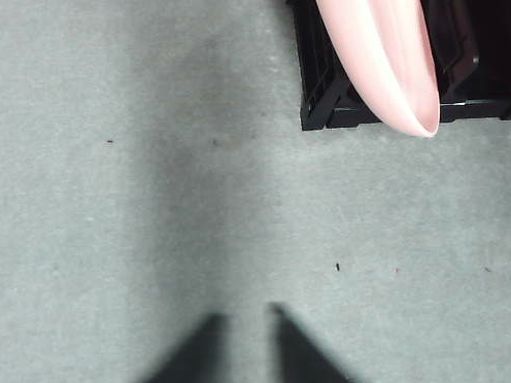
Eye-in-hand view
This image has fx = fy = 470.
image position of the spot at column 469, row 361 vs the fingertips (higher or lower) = Lower
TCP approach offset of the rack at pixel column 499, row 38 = 274 millimeters
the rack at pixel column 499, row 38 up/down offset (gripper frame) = 66 millimeters up
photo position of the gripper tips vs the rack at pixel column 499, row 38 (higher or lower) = Lower
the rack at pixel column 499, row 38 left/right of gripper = Right
